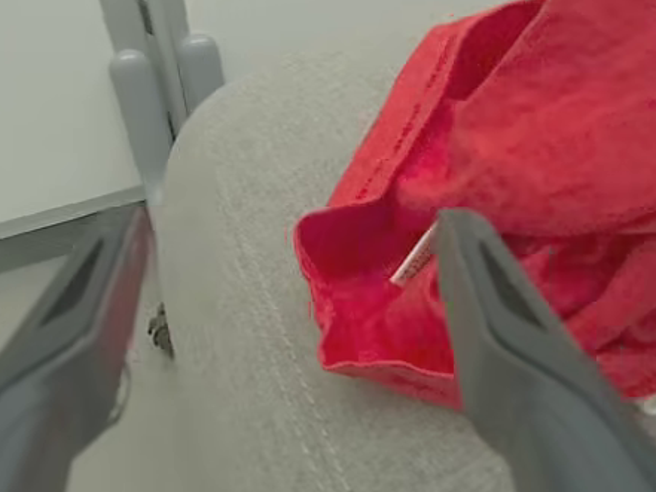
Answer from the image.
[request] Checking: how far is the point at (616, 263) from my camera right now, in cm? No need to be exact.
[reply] 20 cm
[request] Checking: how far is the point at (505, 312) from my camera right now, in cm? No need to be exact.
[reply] 9 cm
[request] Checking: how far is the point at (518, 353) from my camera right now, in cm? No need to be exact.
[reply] 9 cm
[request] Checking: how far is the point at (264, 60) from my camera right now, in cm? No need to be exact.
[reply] 74 cm
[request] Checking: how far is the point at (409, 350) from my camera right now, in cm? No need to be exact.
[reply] 23 cm
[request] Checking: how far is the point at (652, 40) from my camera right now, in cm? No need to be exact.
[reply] 17 cm
